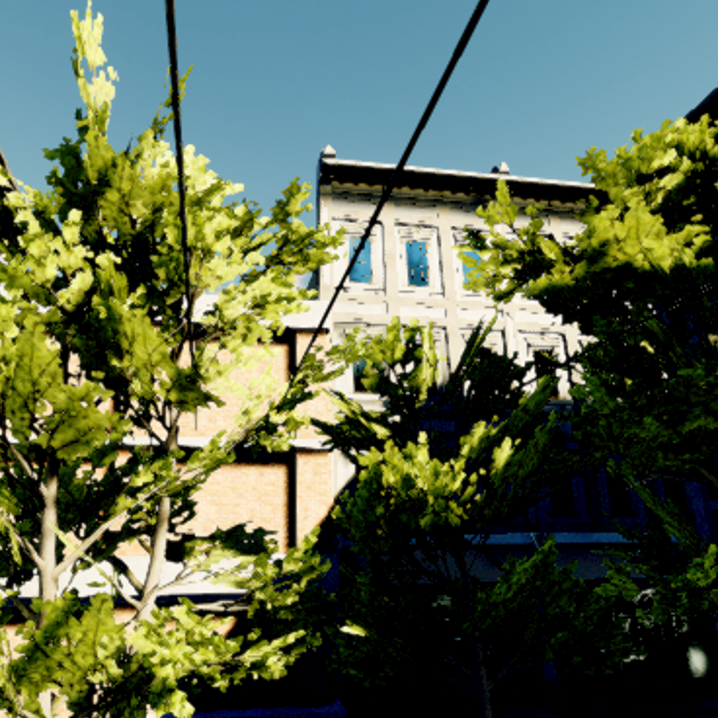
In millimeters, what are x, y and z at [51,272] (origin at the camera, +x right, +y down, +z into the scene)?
(-2686, -761, 5263)

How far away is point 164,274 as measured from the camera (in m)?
5.67

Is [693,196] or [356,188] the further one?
[356,188]

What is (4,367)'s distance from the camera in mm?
5139

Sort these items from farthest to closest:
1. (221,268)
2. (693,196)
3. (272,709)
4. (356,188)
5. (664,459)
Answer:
(356,188)
(272,709)
(693,196)
(664,459)
(221,268)

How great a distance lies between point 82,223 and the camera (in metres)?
6.11

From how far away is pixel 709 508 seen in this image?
42.3 ft

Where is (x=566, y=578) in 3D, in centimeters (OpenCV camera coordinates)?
(183, 195, 574)

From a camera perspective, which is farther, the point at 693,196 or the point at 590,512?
the point at 590,512

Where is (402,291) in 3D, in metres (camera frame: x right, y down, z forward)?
(1.13, -1.83, 16.79)

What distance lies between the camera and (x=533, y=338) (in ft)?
56.4

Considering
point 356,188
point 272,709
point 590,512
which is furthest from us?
point 356,188

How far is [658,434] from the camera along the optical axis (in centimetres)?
689

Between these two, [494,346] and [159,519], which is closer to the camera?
[159,519]

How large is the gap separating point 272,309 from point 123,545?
8730 mm

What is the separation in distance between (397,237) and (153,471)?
12.2 metres

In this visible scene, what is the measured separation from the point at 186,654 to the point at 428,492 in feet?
7.97

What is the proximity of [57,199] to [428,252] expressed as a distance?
38.2 feet

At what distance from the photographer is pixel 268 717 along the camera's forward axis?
38.5ft

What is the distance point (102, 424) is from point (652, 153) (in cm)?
612

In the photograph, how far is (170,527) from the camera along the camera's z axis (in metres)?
7.26

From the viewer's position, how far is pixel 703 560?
6407 millimetres

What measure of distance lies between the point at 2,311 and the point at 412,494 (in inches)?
166
